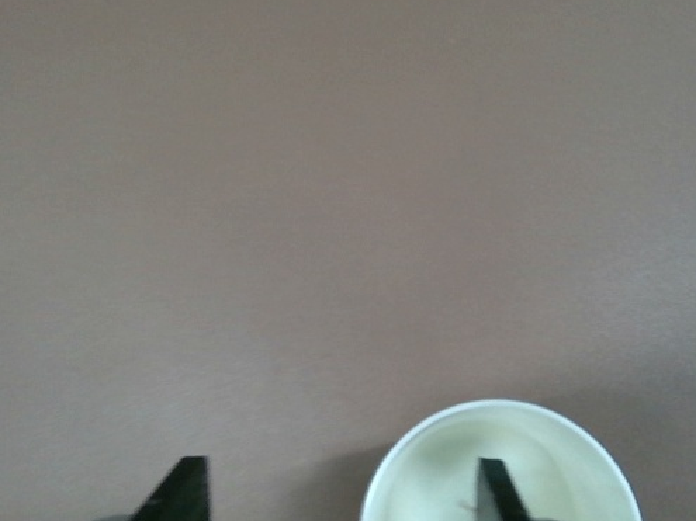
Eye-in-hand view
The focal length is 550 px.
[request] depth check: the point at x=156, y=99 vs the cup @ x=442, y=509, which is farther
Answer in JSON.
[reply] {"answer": "point at x=156, y=99"}
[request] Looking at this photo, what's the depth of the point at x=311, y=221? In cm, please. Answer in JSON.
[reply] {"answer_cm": 26.6}
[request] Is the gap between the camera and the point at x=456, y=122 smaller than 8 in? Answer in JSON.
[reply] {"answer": false}
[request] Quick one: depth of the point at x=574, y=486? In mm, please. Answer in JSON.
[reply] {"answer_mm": 168}
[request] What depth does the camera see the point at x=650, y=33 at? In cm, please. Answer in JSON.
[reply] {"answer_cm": 27.6}
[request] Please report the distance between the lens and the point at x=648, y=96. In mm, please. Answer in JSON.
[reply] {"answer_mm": 266}
